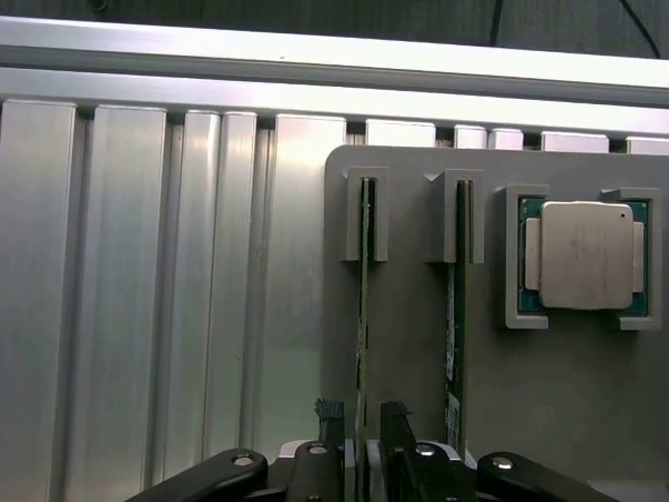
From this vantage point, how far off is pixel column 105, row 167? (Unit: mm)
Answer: Approximately 190 mm.
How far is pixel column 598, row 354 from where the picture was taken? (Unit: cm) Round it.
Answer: It's about 18 cm away.
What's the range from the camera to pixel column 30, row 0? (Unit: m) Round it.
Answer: Looks like 1.04 m.
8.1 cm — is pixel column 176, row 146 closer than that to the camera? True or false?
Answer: False.
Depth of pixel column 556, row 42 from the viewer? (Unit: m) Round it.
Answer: It's about 1.07 m away.
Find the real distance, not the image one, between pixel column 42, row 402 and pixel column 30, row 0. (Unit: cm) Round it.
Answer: About 123 cm apart.
